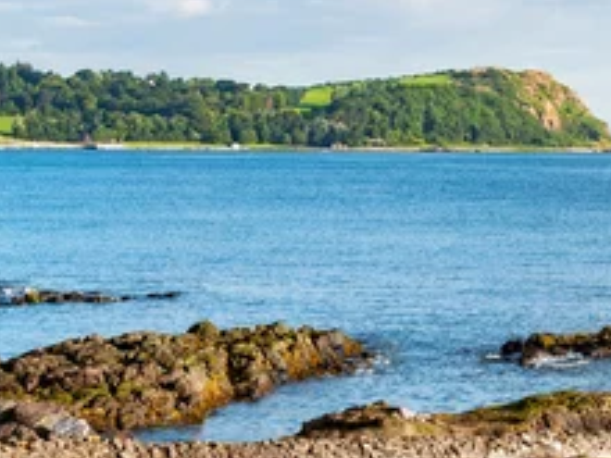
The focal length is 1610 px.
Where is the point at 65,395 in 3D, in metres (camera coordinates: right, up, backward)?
(-6.69, -4.67, -45.51)

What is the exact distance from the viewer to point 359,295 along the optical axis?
74.8 m

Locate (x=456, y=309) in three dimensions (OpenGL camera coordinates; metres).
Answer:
(6.57, -3.49, -69.67)

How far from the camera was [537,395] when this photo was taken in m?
44.3

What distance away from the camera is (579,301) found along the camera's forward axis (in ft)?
240

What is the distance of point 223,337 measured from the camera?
53.3 m

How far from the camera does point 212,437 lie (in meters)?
42.7

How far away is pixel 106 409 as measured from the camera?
145 feet

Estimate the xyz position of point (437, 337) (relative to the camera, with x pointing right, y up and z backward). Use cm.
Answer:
(504, -414, -6137)

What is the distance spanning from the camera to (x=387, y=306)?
7069cm

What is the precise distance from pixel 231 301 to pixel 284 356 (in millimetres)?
21857

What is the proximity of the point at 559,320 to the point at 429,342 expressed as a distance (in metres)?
8.59

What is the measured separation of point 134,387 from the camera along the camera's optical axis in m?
45.4

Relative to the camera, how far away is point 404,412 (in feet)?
129
